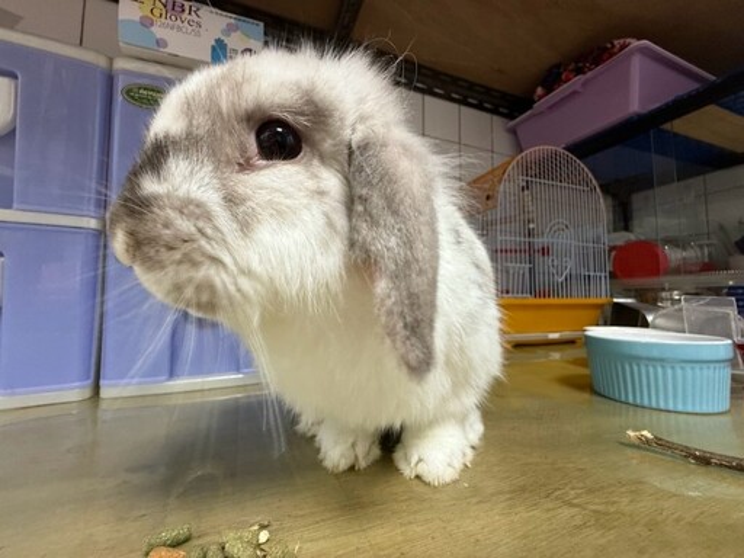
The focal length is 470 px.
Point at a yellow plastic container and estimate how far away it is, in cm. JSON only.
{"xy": [550, 314], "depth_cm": 77.4}
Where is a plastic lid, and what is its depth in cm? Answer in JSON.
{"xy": [640, 260], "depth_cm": 83.3}
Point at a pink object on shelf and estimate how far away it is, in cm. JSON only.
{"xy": [608, 96], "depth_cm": 77.3}
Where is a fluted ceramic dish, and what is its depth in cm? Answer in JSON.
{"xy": [660, 368], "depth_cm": 46.0}
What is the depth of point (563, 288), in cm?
80.5
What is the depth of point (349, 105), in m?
0.31
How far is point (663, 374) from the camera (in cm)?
46.1
